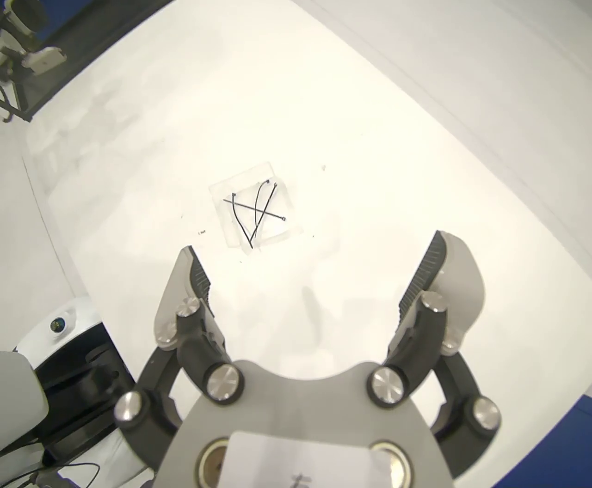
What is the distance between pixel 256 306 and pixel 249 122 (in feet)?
0.94

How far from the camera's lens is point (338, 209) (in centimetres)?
31.6

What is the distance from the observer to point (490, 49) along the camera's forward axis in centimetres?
43.7

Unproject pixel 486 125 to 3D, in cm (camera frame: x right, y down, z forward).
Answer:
(35.1, -20.2, 39.9)

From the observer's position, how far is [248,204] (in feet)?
1.09

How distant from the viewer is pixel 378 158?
12.65 inches

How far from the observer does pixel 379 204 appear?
310 millimetres

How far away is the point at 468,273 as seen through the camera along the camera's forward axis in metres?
0.08

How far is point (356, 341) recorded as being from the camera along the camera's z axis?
0.28 m

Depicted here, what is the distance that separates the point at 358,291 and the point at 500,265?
7.31 inches

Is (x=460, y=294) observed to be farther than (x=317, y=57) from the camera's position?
No

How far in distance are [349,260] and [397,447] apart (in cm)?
26.0

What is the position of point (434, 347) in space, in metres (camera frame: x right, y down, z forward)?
(0.043, 0.036, 0.069)

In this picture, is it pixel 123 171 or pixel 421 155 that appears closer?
pixel 421 155

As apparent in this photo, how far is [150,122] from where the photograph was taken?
0.38 metres

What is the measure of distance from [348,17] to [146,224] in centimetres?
58.7
